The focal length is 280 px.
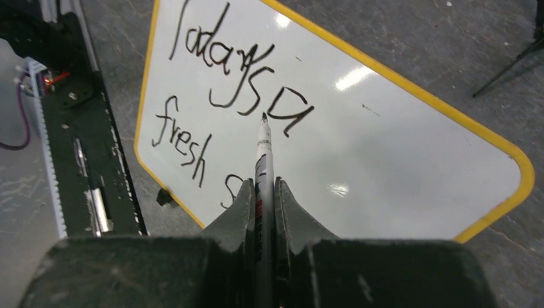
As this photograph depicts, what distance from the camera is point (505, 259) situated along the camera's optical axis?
323 mm

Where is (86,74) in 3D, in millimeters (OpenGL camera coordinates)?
(-321, 140, -479)

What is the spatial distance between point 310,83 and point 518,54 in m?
0.353

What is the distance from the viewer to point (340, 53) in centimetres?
20.0

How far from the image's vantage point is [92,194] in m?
0.430

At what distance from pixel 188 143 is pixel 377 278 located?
31.7cm

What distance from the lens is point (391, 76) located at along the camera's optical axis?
18.7 centimetres

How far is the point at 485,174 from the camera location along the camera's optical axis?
0.563 ft

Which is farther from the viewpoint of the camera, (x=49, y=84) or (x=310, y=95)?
(x=49, y=84)

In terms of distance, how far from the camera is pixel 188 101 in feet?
1.005

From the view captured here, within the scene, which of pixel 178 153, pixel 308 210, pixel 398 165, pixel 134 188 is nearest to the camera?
pixel 398 165

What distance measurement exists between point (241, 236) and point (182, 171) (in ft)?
0.969

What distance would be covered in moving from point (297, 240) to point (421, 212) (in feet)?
0.546

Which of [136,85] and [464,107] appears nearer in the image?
[464,107]

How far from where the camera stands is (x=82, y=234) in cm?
41.5

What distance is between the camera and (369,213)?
225 mm

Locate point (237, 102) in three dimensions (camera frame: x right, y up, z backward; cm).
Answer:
(-3.2, 5.0, -26.8)
